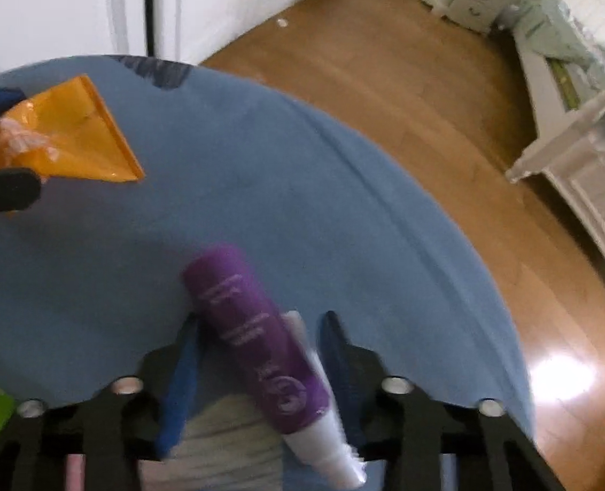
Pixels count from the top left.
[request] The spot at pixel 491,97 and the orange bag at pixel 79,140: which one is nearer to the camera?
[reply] the orange bag at pixel 79,140
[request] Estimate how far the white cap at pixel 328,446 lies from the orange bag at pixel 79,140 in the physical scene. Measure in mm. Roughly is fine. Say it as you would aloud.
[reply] one hundred fifty-four millimetres
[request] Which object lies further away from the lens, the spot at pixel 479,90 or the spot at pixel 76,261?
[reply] the spot at pixel 479,90
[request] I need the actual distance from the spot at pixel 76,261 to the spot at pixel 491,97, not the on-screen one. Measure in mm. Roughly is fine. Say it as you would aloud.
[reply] one thousand nine hundred eighteen millimetres
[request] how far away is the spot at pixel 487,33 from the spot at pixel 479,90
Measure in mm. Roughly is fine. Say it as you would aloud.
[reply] one thousand thirty-one millimetres
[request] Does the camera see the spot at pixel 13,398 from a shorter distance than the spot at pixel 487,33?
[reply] yes
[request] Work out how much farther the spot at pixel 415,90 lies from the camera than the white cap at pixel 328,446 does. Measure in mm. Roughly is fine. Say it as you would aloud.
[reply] one thousand one hundred two millimetres
